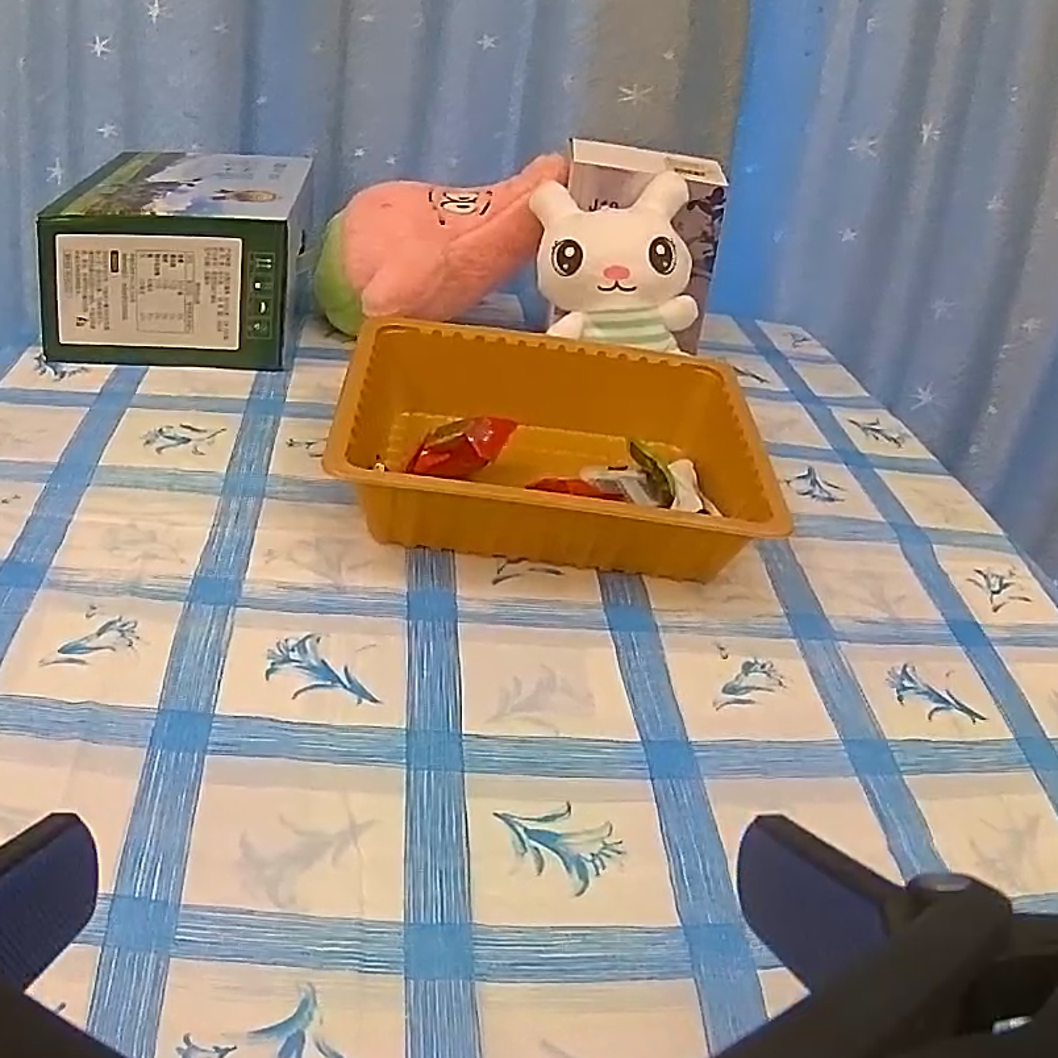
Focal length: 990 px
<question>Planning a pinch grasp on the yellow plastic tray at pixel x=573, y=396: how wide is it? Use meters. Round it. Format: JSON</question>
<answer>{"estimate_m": 0.27}</answer>
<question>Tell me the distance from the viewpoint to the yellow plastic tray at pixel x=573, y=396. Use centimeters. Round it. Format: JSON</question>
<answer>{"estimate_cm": 70}</answer>
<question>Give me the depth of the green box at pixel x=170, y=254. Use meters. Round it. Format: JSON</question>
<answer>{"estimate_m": 0.72}</answer>
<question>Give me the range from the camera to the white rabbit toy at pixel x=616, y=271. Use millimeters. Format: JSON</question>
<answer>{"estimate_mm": 723}</answer>
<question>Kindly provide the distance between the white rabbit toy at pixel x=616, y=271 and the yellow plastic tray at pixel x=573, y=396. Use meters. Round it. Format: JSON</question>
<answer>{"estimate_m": 0.11}</answer>
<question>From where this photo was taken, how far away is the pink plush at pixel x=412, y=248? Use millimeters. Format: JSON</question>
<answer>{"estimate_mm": 784}</answer>
